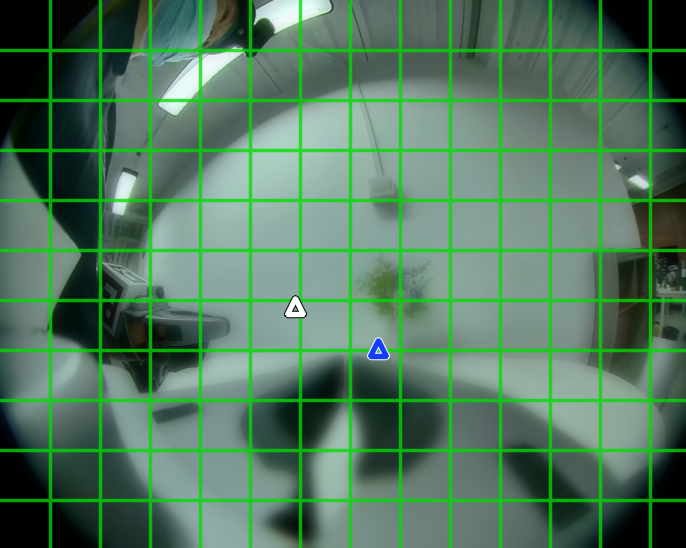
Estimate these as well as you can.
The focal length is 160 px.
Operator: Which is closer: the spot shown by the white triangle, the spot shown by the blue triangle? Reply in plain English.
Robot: The spot shown by the blue triangle, by the look of it.
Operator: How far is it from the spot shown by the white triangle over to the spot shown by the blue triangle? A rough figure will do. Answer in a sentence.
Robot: The distance is about 40 centimeters.
